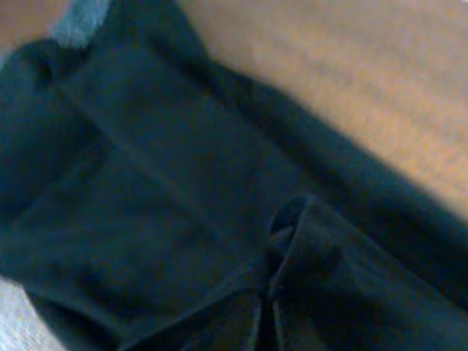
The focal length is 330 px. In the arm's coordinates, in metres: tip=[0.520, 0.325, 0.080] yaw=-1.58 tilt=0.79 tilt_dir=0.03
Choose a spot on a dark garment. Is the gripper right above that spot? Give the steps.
Dark garment: at (206, 236)
Where the gripper would land: (271, 302)
Error right in the picture ≈ -0.032 m
Error up in the picture ≈ 0.031 m
Picture right, in the arm's axes = (cos(yaw), sin(yaw)) = (cos(-1.58), sin(-1.58)) = (-0.009, -1.000)
Picture up, in the arm's axes = (-sin(yaw), cos(yaw)) = (1.000, -0.009)
Move = error right × picture right + error up × picture up = -0.032 × (-0.009, -1.000) + 0.031 × (1.000, -0.009) = (0.031, 0.032) m
Target = tip + move = (0.520, 0.325) + (0.031, 0.032) = (0.551, 0.357) m
Distance to move = √(0.031² + 0.032²) = 0.045 m
Lined up (within 0.02 m)? 0.045 ≥ 0.02, so no
